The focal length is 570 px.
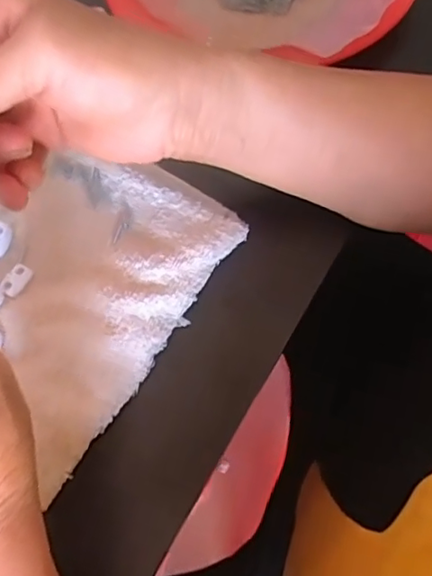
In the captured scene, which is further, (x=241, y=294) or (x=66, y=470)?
(x=241, y=294)

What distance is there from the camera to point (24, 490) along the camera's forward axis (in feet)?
0.689

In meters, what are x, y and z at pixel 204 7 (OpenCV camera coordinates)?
(-0.009, -0.205, 0.395)

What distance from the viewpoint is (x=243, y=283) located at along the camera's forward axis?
0.332 metres

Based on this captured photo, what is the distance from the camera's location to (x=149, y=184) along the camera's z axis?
33.5 centimetres

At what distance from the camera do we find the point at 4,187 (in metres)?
0.261

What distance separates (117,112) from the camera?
0.240 metres

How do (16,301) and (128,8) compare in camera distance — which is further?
(128,8)

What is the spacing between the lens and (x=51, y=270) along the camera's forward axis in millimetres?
323

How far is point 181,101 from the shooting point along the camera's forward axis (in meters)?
0.243

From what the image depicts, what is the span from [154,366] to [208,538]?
394mm

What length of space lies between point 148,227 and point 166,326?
59mm

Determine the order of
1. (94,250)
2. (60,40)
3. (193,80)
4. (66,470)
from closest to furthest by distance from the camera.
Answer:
(60,40), (193,80), (66,470), (94,250)

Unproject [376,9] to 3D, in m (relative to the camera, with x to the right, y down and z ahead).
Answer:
(0.116, -0.203, 0.395)

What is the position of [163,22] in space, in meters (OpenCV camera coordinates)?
(-0.039, -0.194, 0.395)

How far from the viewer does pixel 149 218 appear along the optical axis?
1.086ft

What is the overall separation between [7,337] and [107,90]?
0.488 feet

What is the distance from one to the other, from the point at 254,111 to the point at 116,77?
6.9 centimetres

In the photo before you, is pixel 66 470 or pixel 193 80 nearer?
pixel 193 80

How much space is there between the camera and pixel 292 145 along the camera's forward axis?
10.94 inches

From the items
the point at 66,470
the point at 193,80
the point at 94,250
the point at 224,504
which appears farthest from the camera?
the point at 224,504

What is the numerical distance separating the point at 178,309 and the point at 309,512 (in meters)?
0.162

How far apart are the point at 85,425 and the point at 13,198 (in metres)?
0.118
